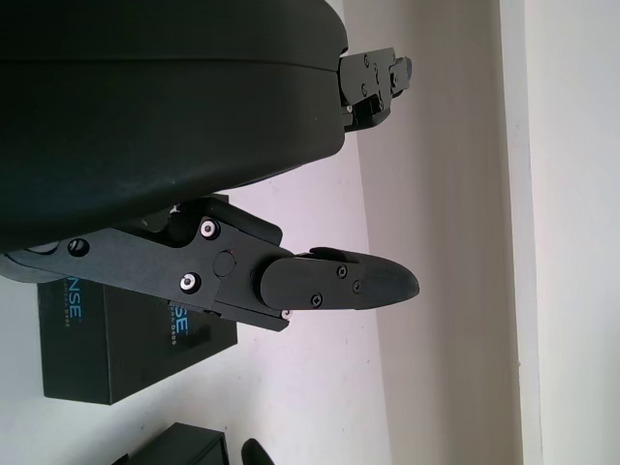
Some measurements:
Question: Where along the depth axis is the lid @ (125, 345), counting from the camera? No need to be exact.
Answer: 14cm.

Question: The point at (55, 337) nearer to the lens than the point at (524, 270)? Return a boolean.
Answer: True

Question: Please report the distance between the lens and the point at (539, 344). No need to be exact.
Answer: 44cm.

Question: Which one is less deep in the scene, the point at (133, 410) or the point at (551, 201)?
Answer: The point at (133, 410).

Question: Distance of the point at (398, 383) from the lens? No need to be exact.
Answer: 52cm.

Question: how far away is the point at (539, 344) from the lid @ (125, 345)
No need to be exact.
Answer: 46cm.

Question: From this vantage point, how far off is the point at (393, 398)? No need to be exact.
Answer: 52cm.

